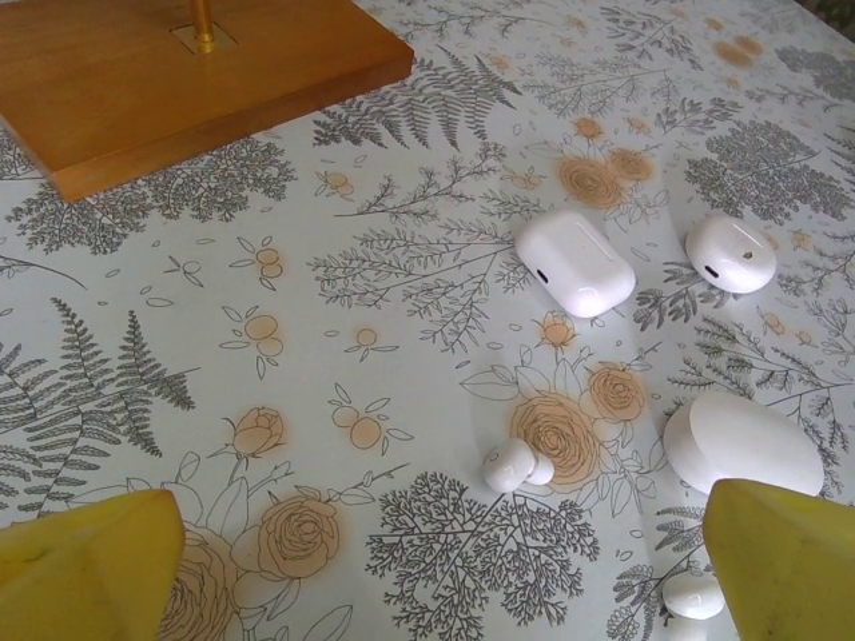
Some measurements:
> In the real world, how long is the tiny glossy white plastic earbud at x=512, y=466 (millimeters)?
25 millimetres
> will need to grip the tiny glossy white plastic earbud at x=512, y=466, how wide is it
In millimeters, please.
17 millimetres
